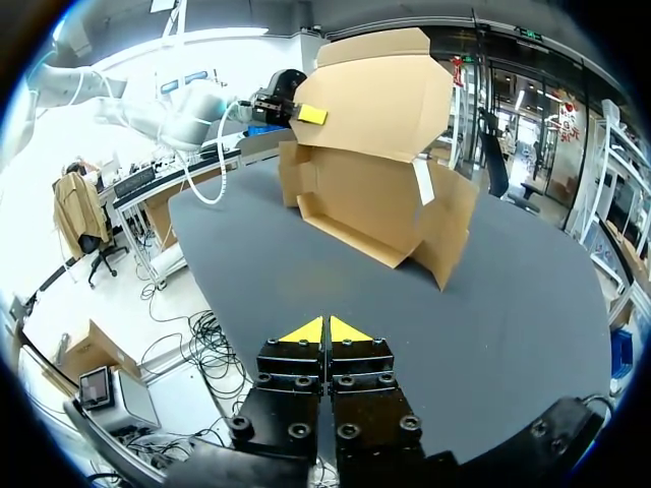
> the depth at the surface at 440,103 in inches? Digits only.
5.9
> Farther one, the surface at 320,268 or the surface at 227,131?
surface at 227,131
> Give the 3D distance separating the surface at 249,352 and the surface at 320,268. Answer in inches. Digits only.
5.5
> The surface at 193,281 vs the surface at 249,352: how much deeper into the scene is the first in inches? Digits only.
42.3
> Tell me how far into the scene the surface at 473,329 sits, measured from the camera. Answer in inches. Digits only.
7.1
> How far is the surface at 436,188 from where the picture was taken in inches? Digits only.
8.6
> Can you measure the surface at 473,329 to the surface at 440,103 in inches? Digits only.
9.3
